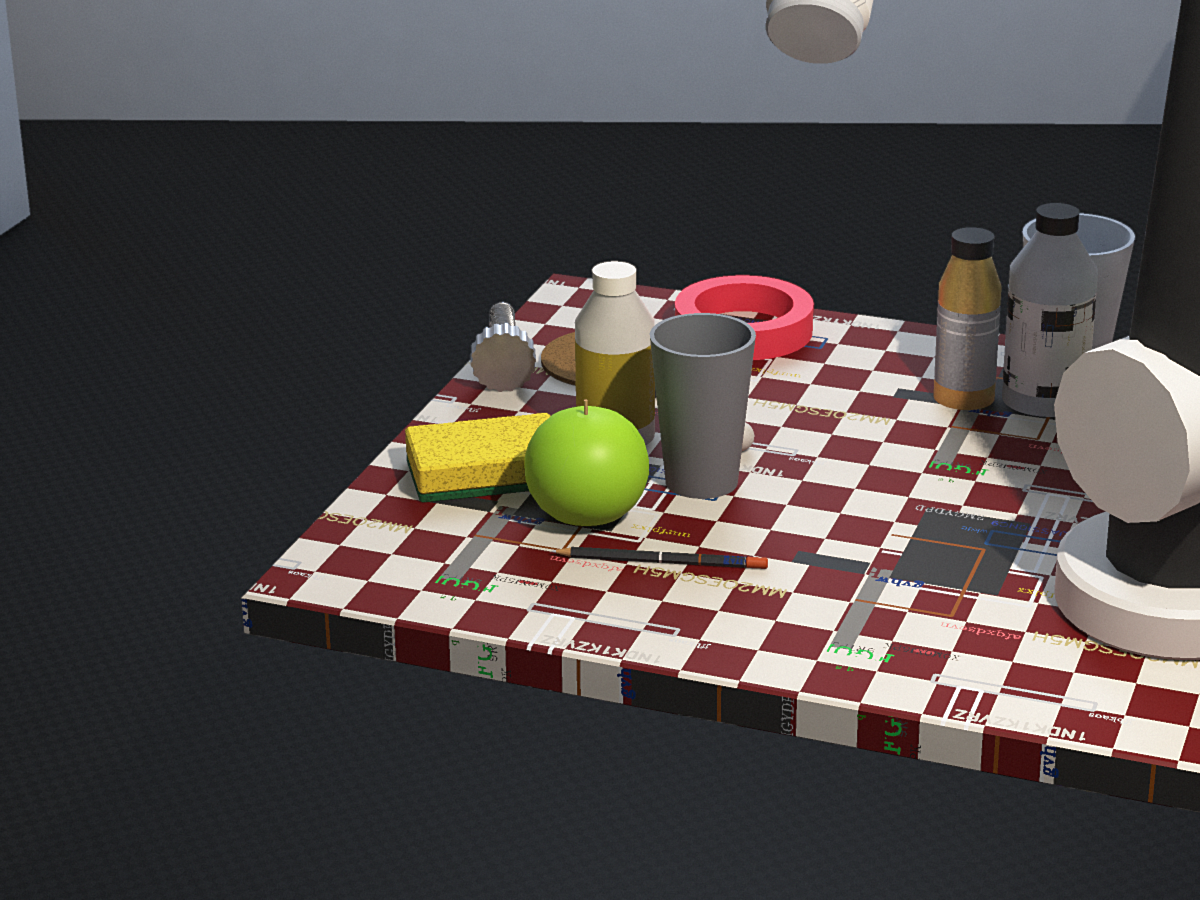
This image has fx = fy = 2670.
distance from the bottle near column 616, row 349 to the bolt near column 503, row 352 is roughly 0.14 meters
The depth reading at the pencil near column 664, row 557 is 1.73 meters.
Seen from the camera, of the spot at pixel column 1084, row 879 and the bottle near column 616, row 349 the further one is the spot at pixel column 1084, row 879.
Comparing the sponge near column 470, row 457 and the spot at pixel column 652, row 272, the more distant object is the spot at pixel column 652, row 272.
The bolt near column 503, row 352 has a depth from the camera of 1.95 meters.
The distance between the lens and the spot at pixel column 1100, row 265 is 1.93 meters.
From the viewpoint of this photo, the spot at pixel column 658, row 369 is 1.78 meters away.
